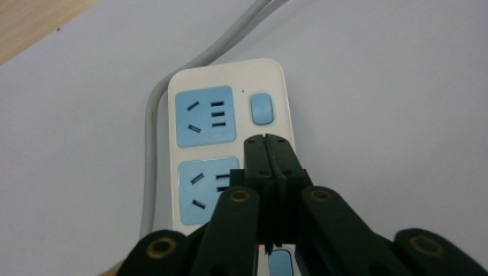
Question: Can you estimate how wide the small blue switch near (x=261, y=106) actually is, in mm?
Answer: 11 mm

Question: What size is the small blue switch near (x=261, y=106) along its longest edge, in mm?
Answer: 18 mm

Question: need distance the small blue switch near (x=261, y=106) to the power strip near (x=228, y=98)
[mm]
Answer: 20 mm

